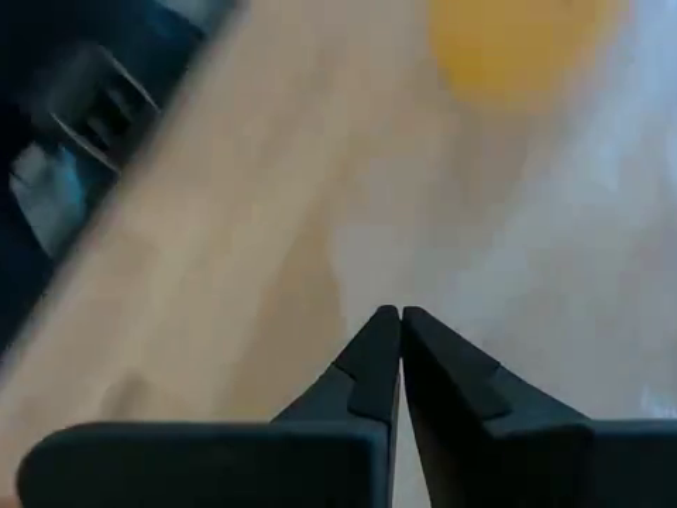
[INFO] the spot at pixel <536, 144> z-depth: 20.9 centimetres.
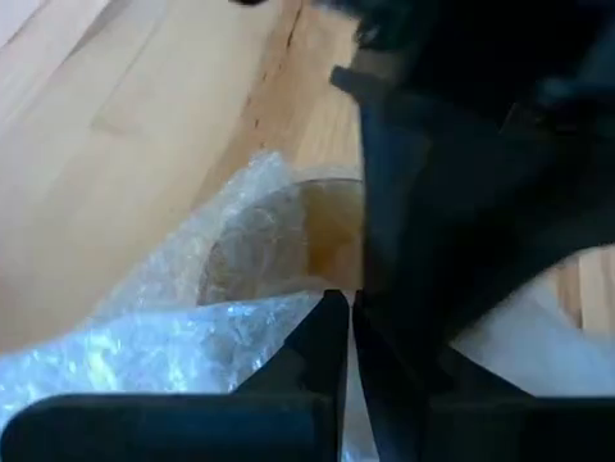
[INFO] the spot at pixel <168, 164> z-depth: 28.2 centimetres.
